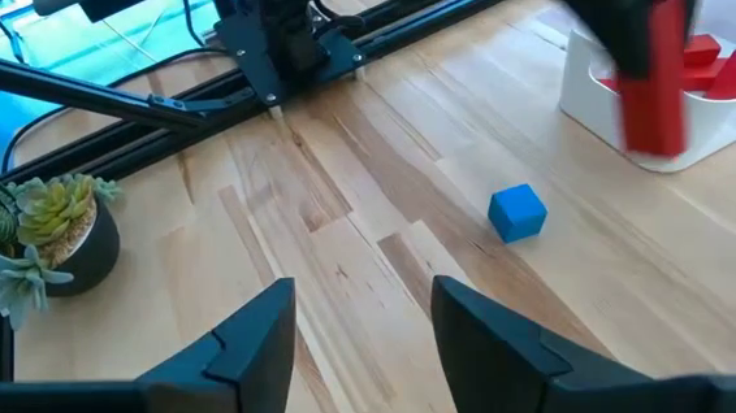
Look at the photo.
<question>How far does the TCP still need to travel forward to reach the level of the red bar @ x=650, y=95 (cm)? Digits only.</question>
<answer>10.7</answer>
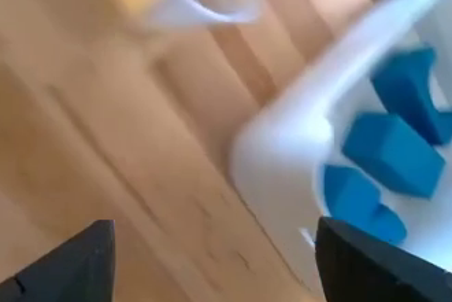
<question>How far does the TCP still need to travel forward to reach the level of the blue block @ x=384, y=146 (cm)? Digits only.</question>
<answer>15.0</answer>
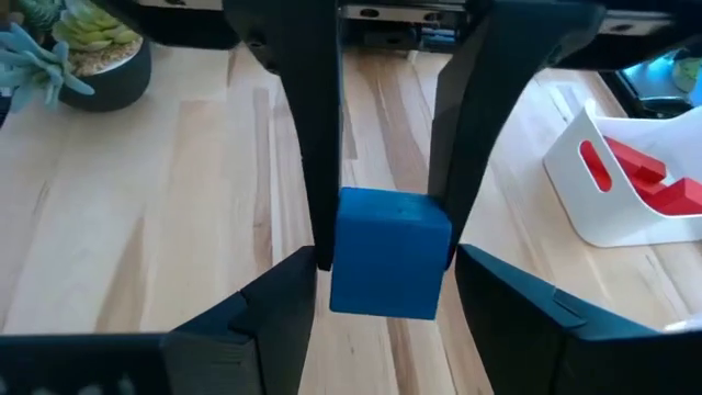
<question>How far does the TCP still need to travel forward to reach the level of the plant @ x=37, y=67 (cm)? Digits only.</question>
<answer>17.1</answer>
